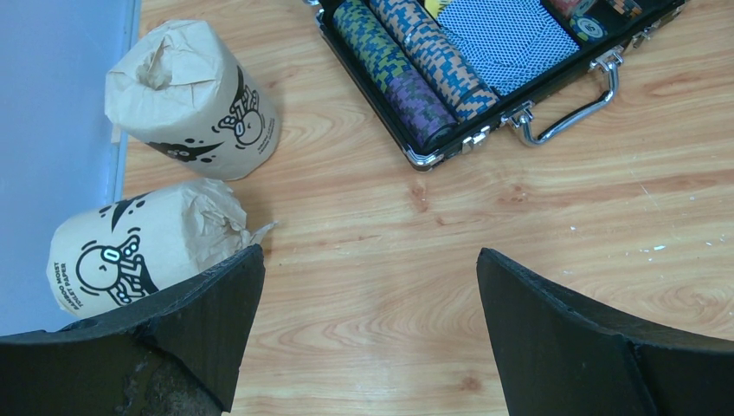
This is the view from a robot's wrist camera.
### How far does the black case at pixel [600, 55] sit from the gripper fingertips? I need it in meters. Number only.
0.313

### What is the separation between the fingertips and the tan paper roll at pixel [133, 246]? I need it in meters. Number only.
0.218

